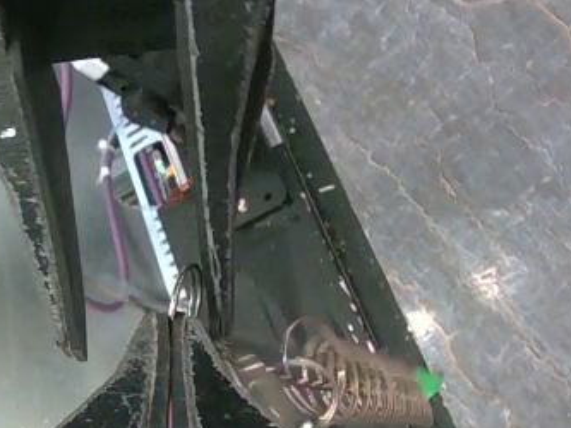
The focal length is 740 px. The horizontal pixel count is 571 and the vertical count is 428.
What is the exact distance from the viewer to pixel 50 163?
148mm

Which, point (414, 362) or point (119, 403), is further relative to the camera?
point (414, 362)

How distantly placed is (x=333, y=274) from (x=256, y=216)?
0.076 metres

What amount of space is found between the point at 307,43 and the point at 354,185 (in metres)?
0.131

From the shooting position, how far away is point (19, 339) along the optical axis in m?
0.601

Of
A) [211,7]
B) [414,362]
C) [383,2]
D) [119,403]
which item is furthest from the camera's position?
[383,2]

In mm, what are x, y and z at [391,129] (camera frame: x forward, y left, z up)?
(557, -75, 61)

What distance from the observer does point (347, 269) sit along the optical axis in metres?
0.538

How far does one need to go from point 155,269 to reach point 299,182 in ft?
0.435

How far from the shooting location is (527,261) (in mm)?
498

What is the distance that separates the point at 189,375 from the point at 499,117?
1.526 feet

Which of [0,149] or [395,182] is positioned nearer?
[0,149]

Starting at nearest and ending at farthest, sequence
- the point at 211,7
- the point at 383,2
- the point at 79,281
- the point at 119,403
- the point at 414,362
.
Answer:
the point at 119,403 < the point at 211,7 < the point at 79,281 < the point at 414,362 < the point at 383,2

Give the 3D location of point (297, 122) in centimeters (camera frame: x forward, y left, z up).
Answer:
(58.5, -0.7, 7.1)

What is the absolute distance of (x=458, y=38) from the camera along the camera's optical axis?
56.4 centimetres

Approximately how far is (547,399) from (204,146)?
1.270 feet

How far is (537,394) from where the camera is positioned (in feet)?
1.542

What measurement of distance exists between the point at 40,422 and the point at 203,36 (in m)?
0.510

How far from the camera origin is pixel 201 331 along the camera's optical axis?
0.132 meters

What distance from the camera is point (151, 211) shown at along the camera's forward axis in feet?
1.960

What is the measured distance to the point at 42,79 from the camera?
0.150 m

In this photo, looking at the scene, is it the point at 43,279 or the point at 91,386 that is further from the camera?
the point at 91,386

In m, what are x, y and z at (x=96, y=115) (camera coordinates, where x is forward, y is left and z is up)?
(0.648, 0.169, 0.088)
